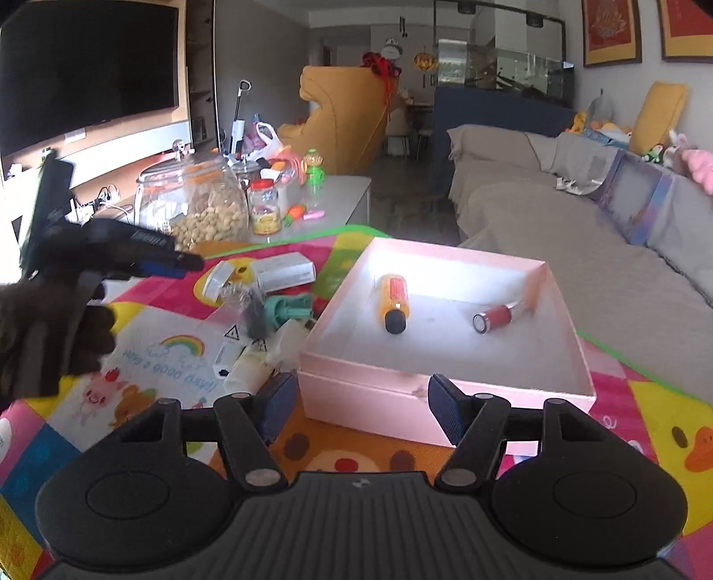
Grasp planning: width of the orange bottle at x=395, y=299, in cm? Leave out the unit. 3.4
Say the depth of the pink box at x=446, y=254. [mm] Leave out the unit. 349
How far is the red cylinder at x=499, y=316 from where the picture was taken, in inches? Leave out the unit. 12.8
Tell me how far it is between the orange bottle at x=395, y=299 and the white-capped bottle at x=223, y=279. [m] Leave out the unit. 0.197
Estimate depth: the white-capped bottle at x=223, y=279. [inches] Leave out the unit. 14.3
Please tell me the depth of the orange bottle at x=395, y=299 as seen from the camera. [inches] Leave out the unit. 13.4
